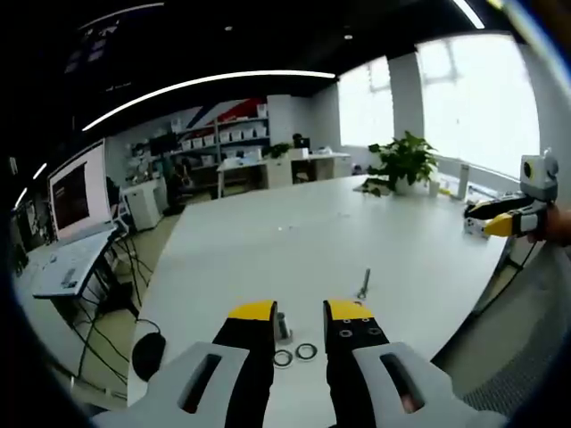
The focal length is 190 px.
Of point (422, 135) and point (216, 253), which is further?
point (422, 135)

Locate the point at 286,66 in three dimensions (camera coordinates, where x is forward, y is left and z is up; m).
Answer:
(3.554, 0.282, 3.735)

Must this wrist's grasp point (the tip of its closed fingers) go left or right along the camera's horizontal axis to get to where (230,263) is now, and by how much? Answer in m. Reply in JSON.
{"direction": "left", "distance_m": 0.183}

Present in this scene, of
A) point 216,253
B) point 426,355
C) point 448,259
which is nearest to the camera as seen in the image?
point 426,355

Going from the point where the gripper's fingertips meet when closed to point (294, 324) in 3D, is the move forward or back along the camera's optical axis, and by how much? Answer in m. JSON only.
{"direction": "forward", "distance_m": 0.179}

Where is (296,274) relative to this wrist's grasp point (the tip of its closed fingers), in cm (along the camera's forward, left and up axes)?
(31.3, 0.1, -8.3)

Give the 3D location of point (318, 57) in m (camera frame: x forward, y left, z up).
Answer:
(3.127, -0.469, 3.645)

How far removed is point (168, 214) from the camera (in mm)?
3368

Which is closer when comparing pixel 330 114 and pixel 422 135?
pixel 422 135

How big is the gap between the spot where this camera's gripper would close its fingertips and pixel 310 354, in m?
0.204

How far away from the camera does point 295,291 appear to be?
0.384m

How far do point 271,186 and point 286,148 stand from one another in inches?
31.45

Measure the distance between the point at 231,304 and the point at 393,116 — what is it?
3.330 meters

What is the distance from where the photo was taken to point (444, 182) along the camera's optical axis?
1.159m

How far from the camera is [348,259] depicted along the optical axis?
47.2 cm

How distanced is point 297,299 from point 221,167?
311.5 cm

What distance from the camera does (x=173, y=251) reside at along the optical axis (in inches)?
21.51

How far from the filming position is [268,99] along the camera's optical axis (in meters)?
4.824

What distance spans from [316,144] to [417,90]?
372.8 cm

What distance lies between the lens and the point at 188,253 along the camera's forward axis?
534 mm

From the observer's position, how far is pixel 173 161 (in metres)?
4.392

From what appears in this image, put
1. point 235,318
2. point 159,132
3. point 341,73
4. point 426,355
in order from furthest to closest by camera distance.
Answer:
point 159,132, point 341,73, point 426,355, point 235,318

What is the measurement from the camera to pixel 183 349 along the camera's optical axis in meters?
0.233

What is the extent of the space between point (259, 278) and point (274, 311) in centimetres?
35.4

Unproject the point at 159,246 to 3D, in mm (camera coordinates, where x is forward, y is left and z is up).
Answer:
(2184, 2020, -416)

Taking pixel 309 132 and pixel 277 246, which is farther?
pixel 309 132

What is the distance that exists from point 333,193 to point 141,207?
3.263 metres
